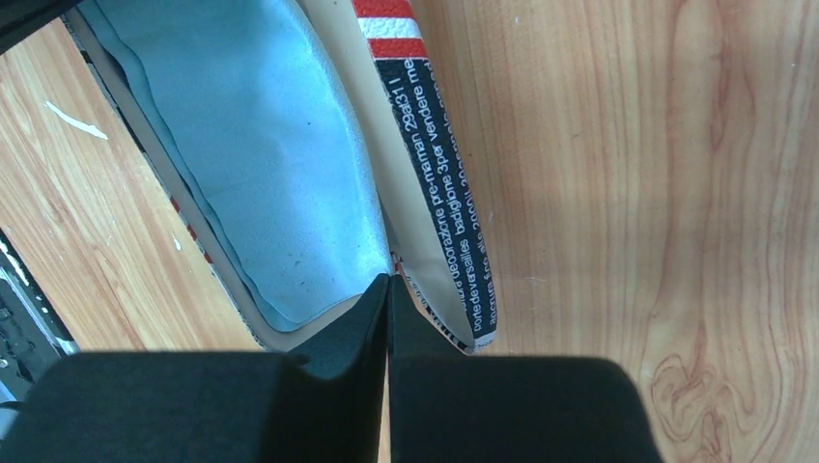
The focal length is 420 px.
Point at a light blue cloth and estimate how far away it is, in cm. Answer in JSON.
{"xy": [234, 82], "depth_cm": 13.1}
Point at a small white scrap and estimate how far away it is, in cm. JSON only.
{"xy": [67, 118], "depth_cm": 19.5}
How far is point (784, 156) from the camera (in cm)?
11.7
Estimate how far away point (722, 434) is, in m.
0.16
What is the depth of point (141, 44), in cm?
12.0
